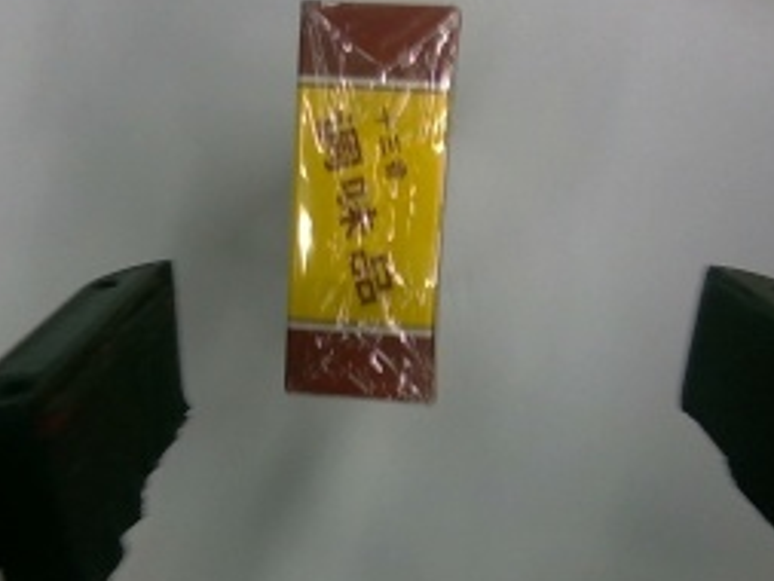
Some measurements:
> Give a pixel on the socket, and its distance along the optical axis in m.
No socket in view, so I can't say.
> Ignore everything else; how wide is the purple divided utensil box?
There isn't a purple divided utensil box in this view.
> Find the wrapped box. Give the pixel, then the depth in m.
[371, 200], 0.097 m
